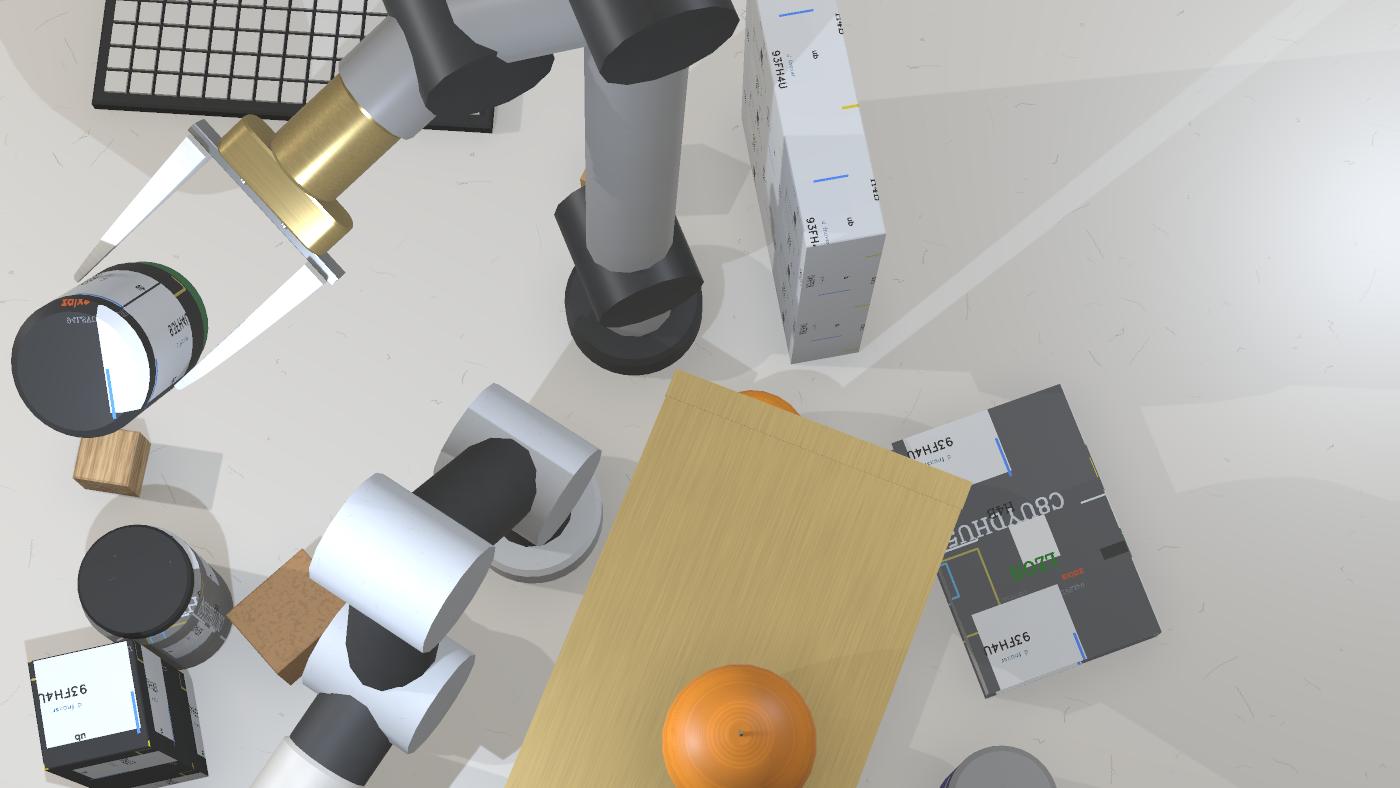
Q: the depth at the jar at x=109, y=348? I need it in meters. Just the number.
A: 1.39
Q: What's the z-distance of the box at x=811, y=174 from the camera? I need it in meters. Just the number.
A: 1.56
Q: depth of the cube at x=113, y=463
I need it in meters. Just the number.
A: 1.76
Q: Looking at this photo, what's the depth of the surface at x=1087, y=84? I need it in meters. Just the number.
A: 1.87
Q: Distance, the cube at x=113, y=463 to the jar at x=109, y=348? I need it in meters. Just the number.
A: 0.38
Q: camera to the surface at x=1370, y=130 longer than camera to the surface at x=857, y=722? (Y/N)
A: Y.
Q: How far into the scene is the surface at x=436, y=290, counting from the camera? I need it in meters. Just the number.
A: 1.83
